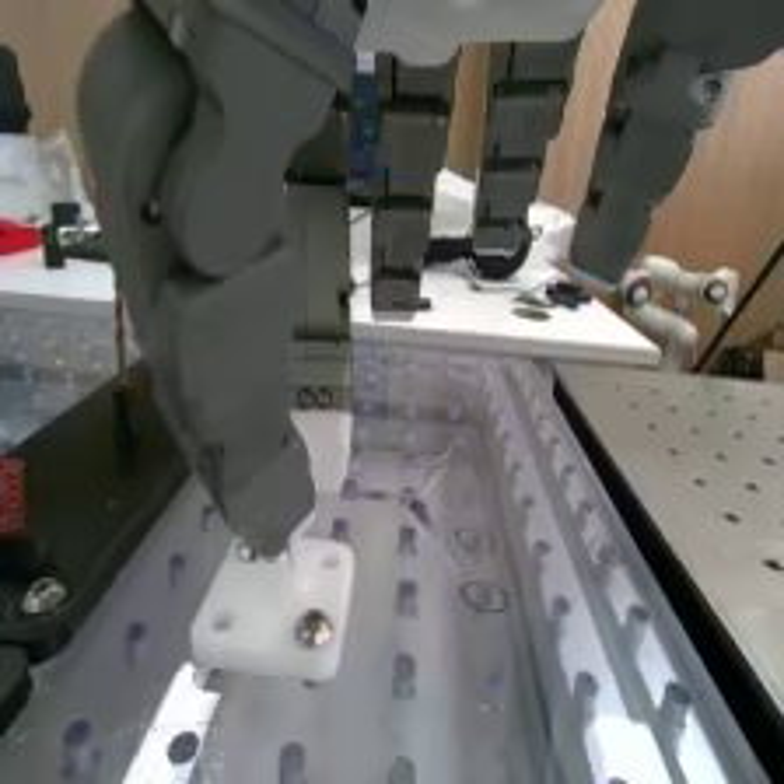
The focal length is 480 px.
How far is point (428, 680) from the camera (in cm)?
12.8
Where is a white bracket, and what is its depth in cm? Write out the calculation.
Location: (281, 614)
Endpoints: (212, 588), (348, 603)
Size in the image = sqrt((348 - 212)^2 + (603 - 588)^2) = 137 px
Real size: about 3.9 cm
Depth = focal length * real size / size in the image = 480 * 3.9 / 137 = 13.7 cm
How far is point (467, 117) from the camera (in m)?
2.431
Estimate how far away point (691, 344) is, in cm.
235.5
